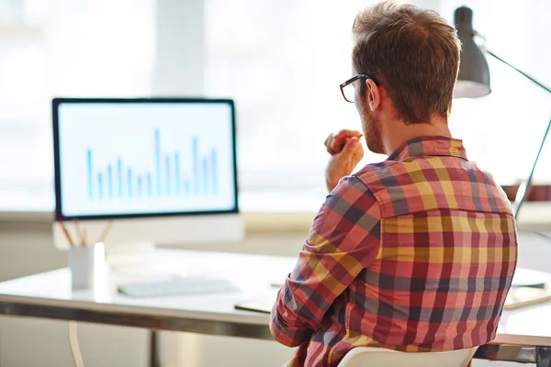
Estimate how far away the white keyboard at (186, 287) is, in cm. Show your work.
Opposite edges: (117, 290), (235, 284)
Actual size across the view ≈ 30.1 cm
Size in pixels = sqrt((235 - 117)^2 + (290 - 284)^2) = 118 px
Focal length ≈ 1290 px
Depth = focal length * actual size / size in pixels = 1290 * 30.1 / 118 = 329.1 cm
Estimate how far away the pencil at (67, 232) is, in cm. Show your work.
Opposite edges: (59, 220), (73, 246)
Actual size across the view ≈ 7.6 cm
Size in pixels = sqrt((73 - 59)^2 + (246 - 220)^2) = 30 px
Depth = focal length * actual size / size in pixels = 1290 * 7.6 / 30 = 326.8 cm
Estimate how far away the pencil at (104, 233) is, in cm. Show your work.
Opposite edges: (111, 220), (98, 242)
Actual size across the view ≈ 7.0 cm
Size in pixels = sqrt((111 - 98)^2 + (242 - 220)^2) = 26 px
Depth = focal length * actual size / size in pixels = 1290 * 7.0 / 26 = 347.3 cm
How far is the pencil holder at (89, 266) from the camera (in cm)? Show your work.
Opposite edges: (87, 245), (87, 290)
Actual size across the view ≈ 11.4 cm
Size in pixels = 290 - 245 = 45 px
Depth = focal length * actual size / size in pixels = 1290 * 11.4 / 45 = 326.8 cm
